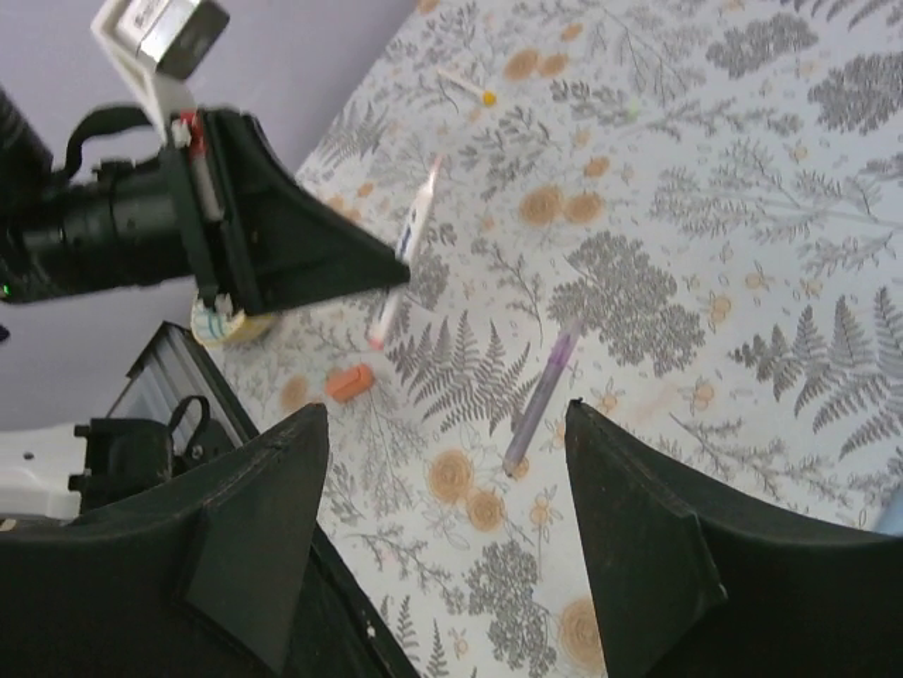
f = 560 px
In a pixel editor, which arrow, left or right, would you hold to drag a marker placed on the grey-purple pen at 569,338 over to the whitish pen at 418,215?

left

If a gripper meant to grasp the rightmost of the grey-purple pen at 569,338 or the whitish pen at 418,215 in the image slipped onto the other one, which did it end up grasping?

the whitish pen

